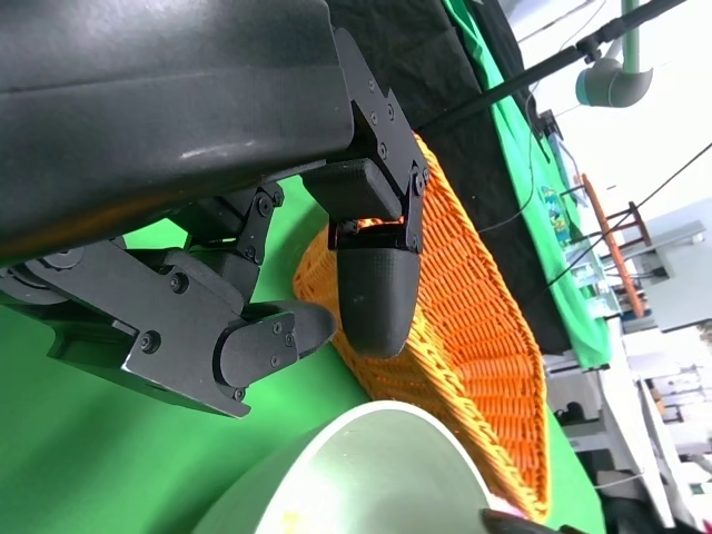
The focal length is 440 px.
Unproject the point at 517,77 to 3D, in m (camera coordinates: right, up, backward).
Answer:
(0.244, 0.302, -0.685)

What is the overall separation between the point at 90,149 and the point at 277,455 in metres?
0.133

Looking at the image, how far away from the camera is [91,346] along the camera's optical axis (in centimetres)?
8.4

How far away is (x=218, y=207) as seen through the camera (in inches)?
4.63

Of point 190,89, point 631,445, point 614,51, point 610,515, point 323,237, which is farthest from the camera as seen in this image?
point 610,515

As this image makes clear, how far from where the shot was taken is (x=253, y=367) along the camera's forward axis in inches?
4.22

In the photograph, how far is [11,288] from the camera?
0.222 feet

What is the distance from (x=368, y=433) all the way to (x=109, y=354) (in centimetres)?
15.2

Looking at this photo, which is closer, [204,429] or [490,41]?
[204,429]

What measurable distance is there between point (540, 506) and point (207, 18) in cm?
36.8

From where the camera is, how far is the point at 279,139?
0.246 ft

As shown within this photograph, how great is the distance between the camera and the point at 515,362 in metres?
0.445

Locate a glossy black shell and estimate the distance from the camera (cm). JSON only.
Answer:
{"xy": [155, 100], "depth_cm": 5.7}

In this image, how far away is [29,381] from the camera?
0.534 feet

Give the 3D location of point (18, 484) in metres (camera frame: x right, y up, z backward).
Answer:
(-0.121, -0.076, -0.151)

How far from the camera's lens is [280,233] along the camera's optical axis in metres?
0.316

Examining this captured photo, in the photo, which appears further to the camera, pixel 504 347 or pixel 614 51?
pixel 614 51

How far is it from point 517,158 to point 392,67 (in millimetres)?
281
